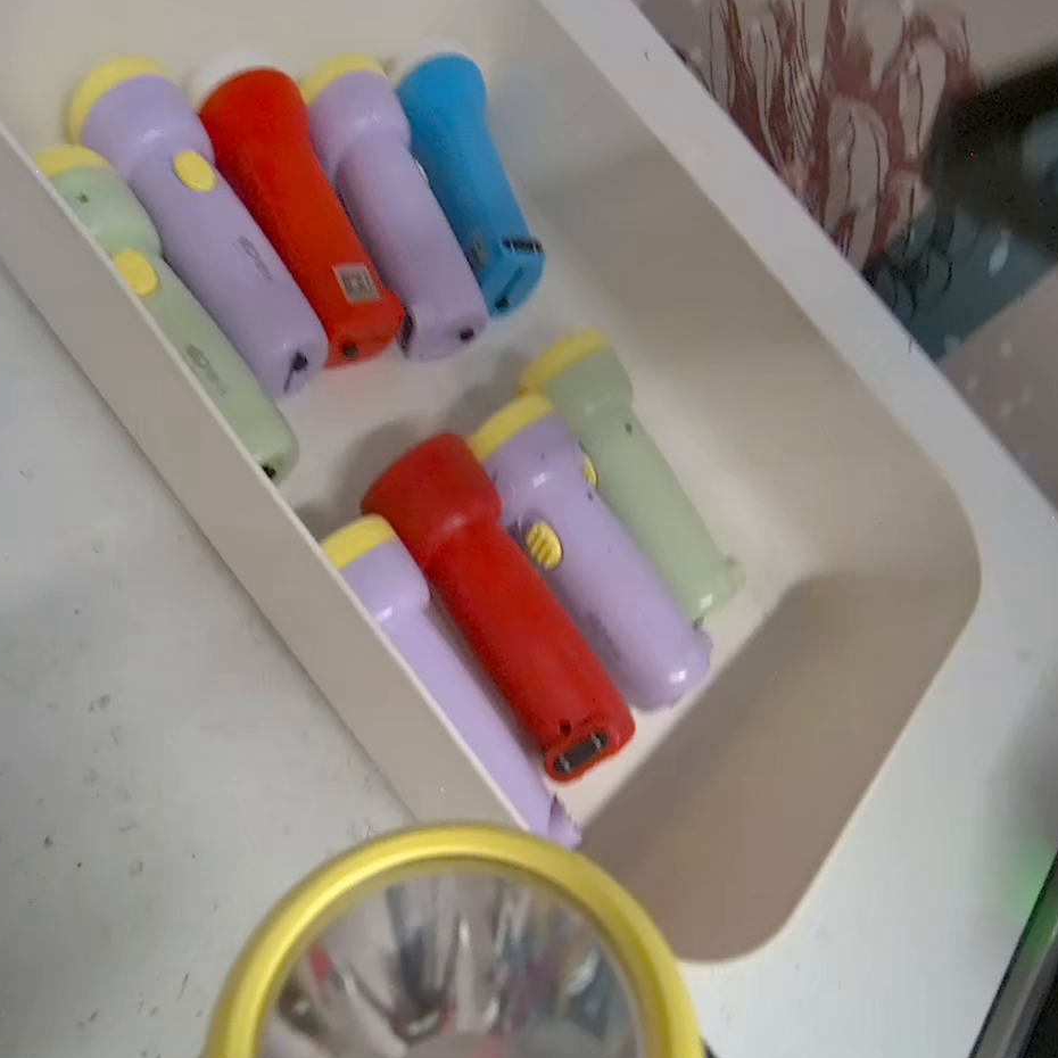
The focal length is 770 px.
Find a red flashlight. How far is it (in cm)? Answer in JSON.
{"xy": [436, 499], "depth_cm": 26.3}
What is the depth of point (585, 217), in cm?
37.1
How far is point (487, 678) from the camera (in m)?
0.282
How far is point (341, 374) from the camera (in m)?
0.318
